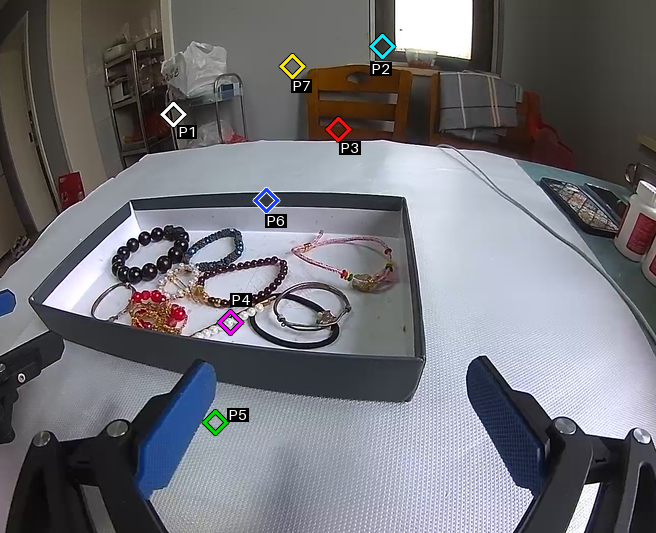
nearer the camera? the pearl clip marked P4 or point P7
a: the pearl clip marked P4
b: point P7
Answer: a: the pearl clip marked P4
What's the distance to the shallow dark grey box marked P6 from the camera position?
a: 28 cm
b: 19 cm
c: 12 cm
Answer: a: 28 cm
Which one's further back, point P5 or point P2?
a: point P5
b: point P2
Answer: b: point P2
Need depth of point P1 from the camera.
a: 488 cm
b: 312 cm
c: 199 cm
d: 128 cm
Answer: d: 128 cm
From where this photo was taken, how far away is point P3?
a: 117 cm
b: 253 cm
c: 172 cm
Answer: a: 117 cm
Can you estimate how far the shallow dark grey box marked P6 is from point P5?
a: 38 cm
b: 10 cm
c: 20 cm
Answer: c: 20 cm
